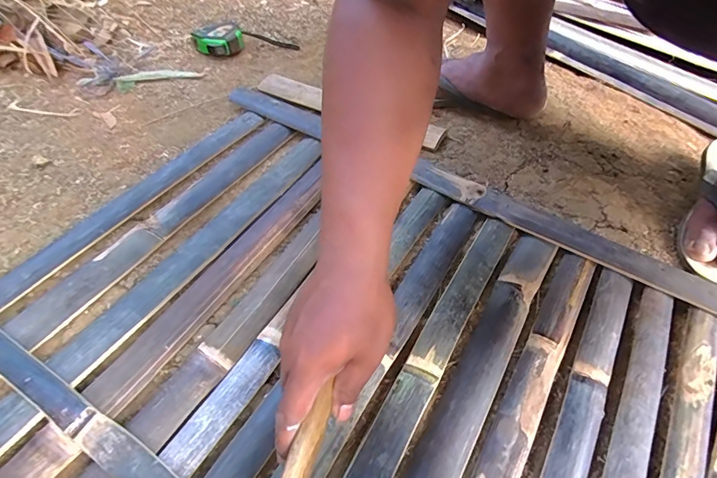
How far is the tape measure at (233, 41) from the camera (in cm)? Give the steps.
Edges: (203, 54), (297, 45)
Actual span ≈ 18.3 cm
Span in the image = √((297 - 203)² + (54 - 45)²) = 94 px
Focal length ≈ 410 px
Depth = focal length × actual span / span in the image = 410 × 18.3 / 94 = 79.8 cm
